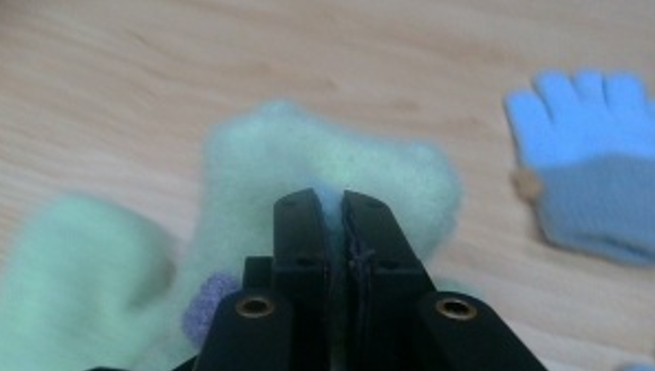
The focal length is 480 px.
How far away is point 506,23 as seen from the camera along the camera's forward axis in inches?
13.14

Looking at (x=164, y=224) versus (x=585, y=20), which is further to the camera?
(x=585, y=20)

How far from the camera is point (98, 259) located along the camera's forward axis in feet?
0.588

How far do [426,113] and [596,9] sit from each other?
164 millimetres

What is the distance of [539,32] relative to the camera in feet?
1.085

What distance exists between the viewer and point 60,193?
0.225m

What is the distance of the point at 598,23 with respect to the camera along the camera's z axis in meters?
0.340

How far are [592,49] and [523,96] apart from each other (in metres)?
0.075

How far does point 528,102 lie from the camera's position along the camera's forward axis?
28.2 cm

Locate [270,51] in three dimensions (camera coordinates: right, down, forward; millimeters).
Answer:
(-36, -82, 300)

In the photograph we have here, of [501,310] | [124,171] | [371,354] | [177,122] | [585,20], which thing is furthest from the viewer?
[585,20]

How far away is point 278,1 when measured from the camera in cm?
33.2

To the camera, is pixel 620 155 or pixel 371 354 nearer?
pixel 371 354

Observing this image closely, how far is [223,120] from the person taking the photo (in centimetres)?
26.3

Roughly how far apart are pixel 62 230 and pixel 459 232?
0.580 feet

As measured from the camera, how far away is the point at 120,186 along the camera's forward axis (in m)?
0.231

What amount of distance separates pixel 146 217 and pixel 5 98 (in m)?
0.122

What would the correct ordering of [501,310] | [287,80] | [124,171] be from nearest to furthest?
[501,310] < [124,171] < [287,80]

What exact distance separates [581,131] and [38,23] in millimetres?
330

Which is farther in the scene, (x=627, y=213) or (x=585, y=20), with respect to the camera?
(x=585, y=20)

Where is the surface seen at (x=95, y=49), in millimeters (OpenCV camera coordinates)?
(-144, -84, 288)

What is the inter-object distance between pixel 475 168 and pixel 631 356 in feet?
0.348

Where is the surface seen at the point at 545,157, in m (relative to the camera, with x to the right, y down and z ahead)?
(0.109, -0.013, 0.254)
